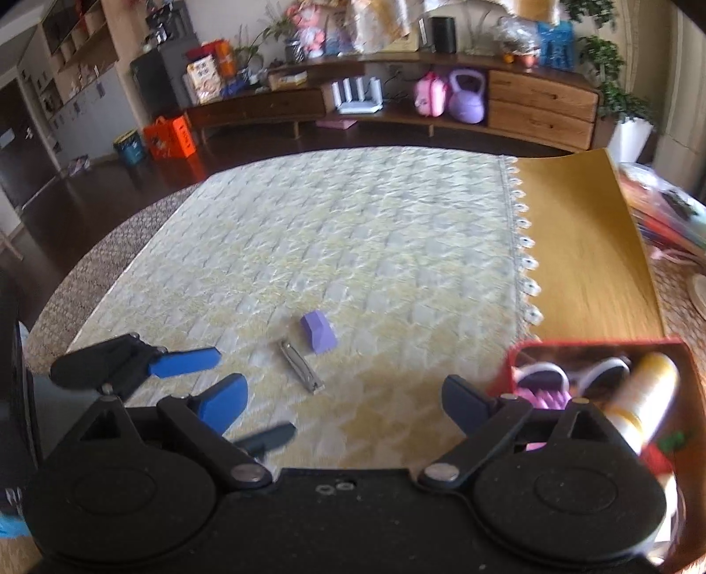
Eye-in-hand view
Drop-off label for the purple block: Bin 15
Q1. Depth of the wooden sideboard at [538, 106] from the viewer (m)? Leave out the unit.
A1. 1.075

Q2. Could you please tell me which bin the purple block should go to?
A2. Bin 15

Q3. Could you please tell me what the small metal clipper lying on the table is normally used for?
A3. It is normally used for trimming fingernails and toenails.

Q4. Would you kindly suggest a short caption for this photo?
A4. Robot grippers at a cloth-covered table

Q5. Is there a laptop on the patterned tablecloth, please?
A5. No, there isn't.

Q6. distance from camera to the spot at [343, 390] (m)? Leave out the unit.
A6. 0.258

